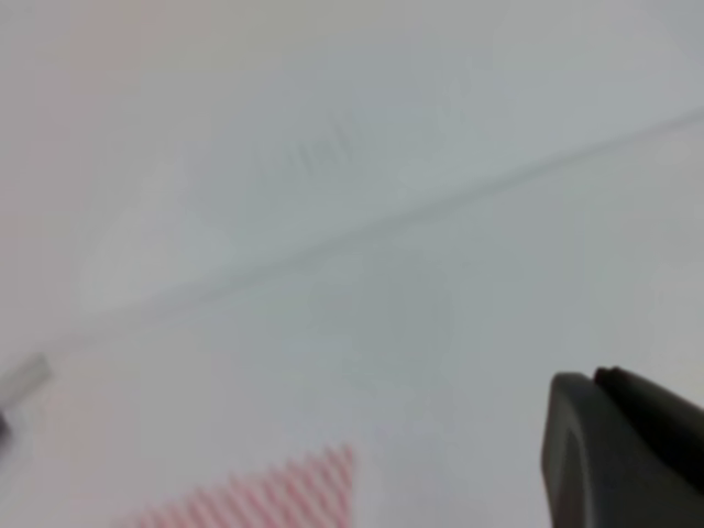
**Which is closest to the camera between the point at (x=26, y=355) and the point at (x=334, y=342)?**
The nearer one is the point at (x=334, y=342).

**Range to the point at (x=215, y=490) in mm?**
Depth: 511 millimeters.

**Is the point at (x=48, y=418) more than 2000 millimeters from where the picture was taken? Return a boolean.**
false

